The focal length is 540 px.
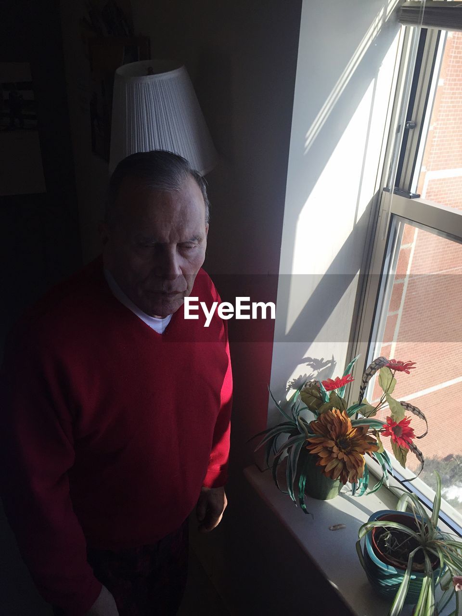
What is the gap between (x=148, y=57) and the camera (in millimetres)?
1689

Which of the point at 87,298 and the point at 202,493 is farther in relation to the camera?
the point at 202,493

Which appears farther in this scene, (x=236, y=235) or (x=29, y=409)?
(x=236, y=235)

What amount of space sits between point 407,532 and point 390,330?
1.56ft

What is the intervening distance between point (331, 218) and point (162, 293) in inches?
17.3

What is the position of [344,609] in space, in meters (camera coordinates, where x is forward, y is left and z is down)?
(1.25, -0.26, 0.70)

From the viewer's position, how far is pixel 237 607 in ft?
6.26

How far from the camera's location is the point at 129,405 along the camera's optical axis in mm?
1117

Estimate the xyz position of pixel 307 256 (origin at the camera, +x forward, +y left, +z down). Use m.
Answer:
(1.25, -0.18, -0.12)

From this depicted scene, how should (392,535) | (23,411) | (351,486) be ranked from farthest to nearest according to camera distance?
(351,486) > (392,535) > (23,411)

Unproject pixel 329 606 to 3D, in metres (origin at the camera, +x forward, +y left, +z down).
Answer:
(1.32, -0.24, 0.73)

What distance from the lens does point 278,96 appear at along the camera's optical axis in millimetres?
1117

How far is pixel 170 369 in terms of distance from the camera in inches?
46.1

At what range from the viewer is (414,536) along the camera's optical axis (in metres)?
1.13

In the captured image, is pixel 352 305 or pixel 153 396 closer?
pixel 153 396

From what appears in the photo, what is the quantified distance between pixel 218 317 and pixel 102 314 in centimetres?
35

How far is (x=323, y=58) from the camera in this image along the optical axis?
1060 mm

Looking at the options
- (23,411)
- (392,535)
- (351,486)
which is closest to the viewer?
(23,411)

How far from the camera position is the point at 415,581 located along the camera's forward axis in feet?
3.52

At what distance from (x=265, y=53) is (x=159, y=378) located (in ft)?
2.36

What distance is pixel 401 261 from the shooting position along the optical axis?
1.29 meters

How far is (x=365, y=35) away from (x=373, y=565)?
42.6 inches

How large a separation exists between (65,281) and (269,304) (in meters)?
0.47
